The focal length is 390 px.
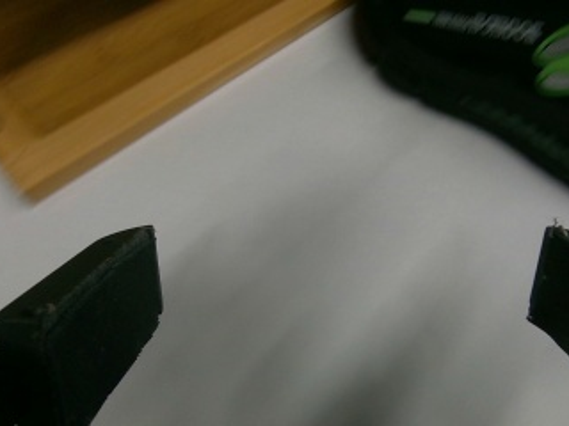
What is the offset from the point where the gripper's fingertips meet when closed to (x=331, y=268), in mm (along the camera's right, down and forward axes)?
(1, 15, 40)

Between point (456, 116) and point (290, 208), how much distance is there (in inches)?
3.86

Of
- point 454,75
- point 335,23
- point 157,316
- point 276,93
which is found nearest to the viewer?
point 157,316

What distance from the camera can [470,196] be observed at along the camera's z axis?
0.166 metres

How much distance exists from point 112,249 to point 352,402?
3.80 inches

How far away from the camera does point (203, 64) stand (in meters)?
0.197

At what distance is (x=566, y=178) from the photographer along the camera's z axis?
0.164 meters

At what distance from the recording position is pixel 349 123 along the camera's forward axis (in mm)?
187

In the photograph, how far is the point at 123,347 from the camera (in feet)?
0.252

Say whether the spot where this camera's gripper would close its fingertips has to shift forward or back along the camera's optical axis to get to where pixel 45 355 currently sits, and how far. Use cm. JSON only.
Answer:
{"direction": "back", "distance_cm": 5.5}

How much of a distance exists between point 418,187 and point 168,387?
12.8cm

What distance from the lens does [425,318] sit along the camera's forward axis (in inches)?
5.61

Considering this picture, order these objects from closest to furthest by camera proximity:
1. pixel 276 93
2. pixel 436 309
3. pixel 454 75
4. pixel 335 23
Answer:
pixel 436 309 → pixel 454 75 → pixel 276 93 → pixel 335 23

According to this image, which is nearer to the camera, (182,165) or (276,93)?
(182,165)

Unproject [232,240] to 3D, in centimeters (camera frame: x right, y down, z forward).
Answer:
(-2.1, 1.1, 15.9)

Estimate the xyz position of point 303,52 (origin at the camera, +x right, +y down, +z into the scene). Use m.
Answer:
(0.010, -0.088, 0.211)

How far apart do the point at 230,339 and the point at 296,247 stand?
43mm

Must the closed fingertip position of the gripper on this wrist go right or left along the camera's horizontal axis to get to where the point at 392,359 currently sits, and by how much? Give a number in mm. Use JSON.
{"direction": "right", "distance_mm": 21}

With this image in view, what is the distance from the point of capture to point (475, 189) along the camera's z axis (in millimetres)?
168

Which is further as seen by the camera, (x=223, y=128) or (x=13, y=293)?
(x=223, y=128)

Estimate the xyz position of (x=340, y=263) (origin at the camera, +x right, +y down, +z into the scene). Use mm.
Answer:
(23, 20, 154)

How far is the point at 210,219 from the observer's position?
164 millimetres

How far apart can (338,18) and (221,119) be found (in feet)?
0.327

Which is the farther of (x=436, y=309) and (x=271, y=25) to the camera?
(x=271, y=25)

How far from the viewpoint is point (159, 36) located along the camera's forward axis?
21.3 centimetres

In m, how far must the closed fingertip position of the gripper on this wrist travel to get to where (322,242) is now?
0.046
